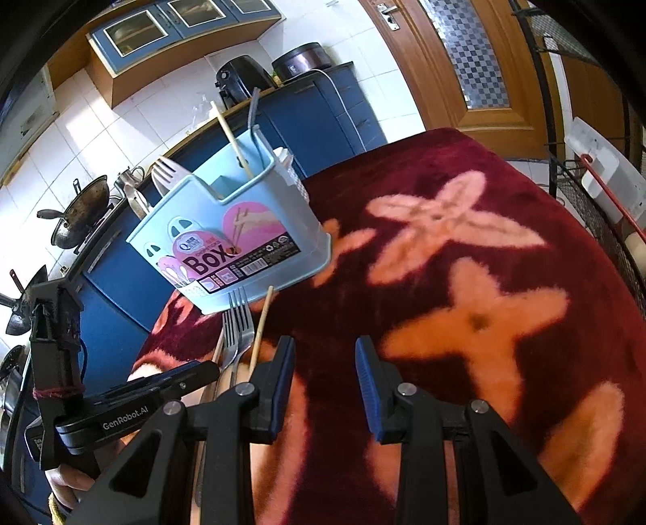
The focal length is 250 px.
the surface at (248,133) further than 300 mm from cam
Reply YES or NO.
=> NO
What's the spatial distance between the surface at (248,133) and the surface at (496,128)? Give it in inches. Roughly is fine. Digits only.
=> 55
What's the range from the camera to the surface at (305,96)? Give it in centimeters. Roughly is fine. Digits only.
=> 91
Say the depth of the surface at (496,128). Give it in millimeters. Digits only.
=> 895
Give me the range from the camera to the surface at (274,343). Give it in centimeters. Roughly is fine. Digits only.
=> 19
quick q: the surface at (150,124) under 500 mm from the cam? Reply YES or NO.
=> NO
